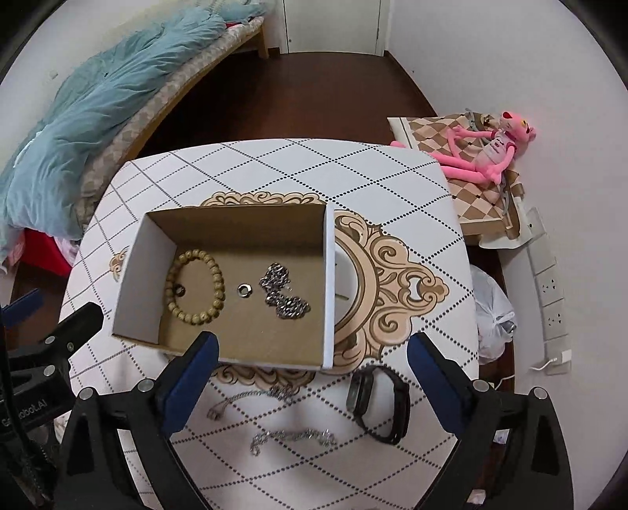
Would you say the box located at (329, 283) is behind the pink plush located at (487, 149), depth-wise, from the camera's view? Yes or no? no
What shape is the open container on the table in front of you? It is rectangular.
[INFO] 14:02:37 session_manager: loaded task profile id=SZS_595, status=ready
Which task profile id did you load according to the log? SZS_595
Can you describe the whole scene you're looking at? I'm looking down at a table with a patterned white cover, holding an open box with jewelry in it and more items lying beside it. Behind the table there is a bed with rumpled bedding on the left and a pink toy on the right. My gripper's fingers are visible at the bottom of the view.
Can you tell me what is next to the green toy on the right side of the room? The toy on the right is pink, not green, and it's lying on a brown and cream checkered surface.
